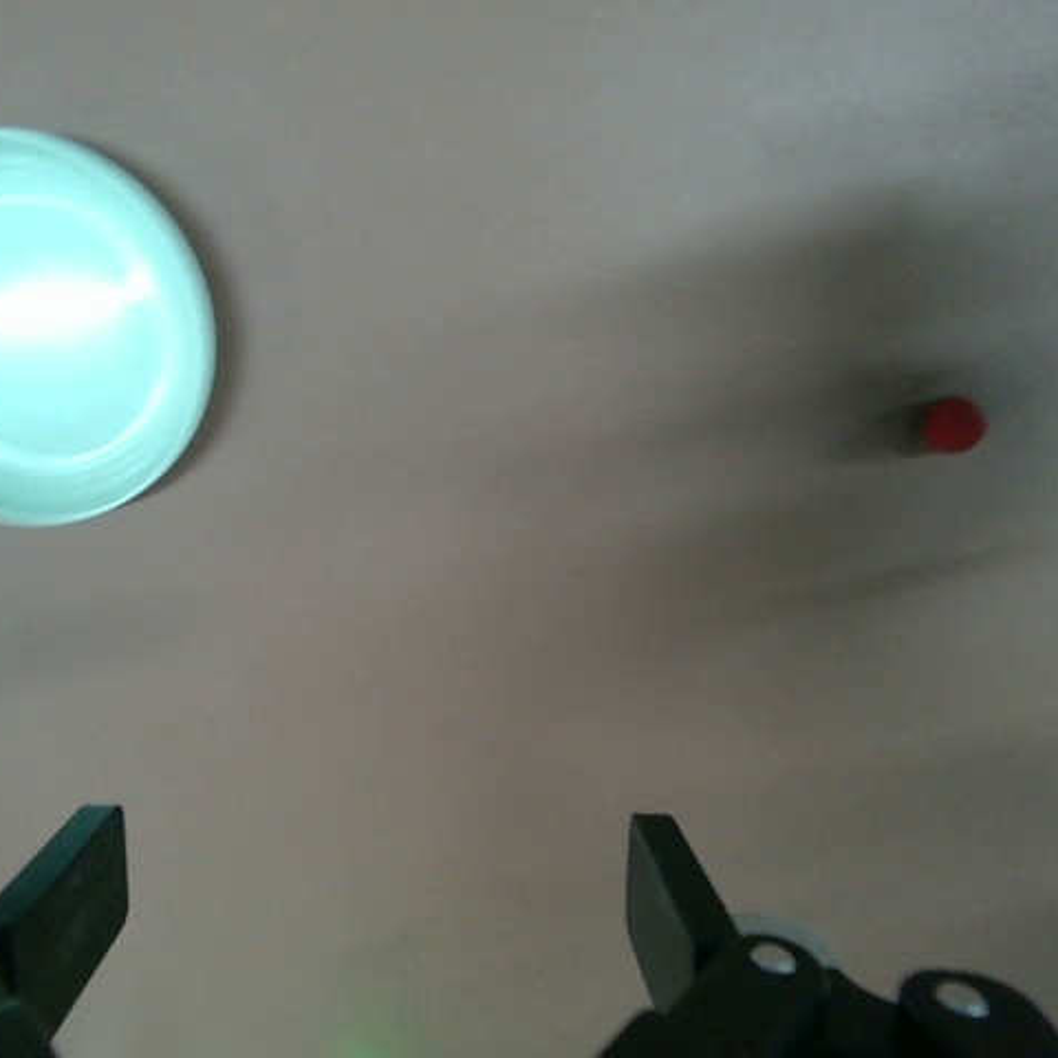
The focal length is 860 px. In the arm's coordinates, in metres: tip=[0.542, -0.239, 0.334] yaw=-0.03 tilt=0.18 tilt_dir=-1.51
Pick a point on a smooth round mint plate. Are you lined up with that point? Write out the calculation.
Smooth round mint plate: at (16, 320)
Going straight down, the gripper lands at: (403, 491)
Gap right in the image ~ -0.203 m
Gap up in the image ~ 0.101 m
Image right, in the arm's axes = (cos(yaw), sin(yaw)) = (cos(-0.03), sin(-0.03)) = (1.000, -0.030)
Image up, in the arm's axes = (-sin(yaw), cos(yaw)) = (0.030, 1.000)
Move = gap right * image right + gap up * image up = -0.203 * (1.000, -0.030) + 0.101 * (0.030, 1.000) = (-0.200, 0.107) m
Target = tip + move = (0.542, -0.239) + (-0.200, 0.107) = (0.342, -0.132) m
Length of the move = sqrt((-0.200)**2 + 0.107**2) = 0.227 m
Lined up (within 0.02 m)? 0.227 >= 0.02, so no
